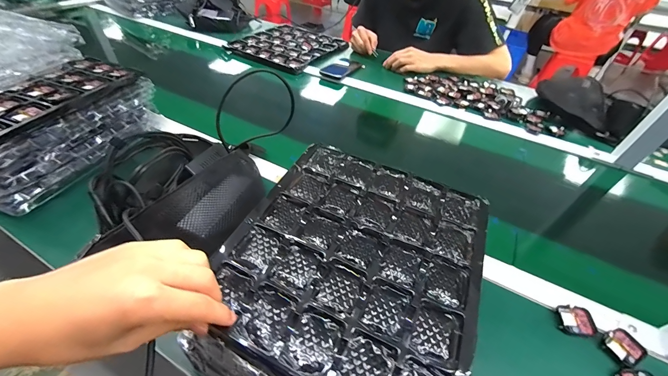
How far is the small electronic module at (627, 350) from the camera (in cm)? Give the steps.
Endpoints: (607, 332), (640, 362)
True span ≈ 5.7 cm
Span in pixels = √((640 − 607)² + (362 − 332)²) = 45 px
Focal length ≈ 280 px
Depth = focal length × true span ÷ span in pixels = 280 × 5.7 ÷ 45 = 35.5 cm
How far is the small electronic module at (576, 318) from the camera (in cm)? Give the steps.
Endpoints: (556, 307), (596, 333)
True span ≈ 6.5 cm
Span in pixels = √((596 − 556)² + (333 − 307)²) = 48 px
Depth = focal length × true span ÷ span in pixels = 280 × 6.5 ÷ 48 = 37.9 cm
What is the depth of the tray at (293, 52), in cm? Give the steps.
Endpoints: (223, 47), (348, 45)
True span ≈ 44.4 cm
Span in pixels = √((348 − 223)² + (47 − 45)²) = 125 px
Depth = focal length × true span ÷ span in pixels = 280 × 44.4 ÷ 125 = 99.5 cm
